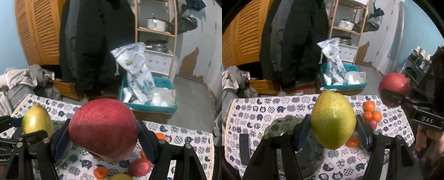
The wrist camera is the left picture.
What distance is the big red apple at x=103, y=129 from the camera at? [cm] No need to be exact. ~7 cm
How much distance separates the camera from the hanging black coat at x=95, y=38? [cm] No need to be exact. ~50 cm
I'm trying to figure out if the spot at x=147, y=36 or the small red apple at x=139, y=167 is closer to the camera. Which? The small red apple at x=139, y=167
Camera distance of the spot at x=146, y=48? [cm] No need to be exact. ~70 cm
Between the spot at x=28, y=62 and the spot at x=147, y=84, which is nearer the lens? The spot at x=147, y=84
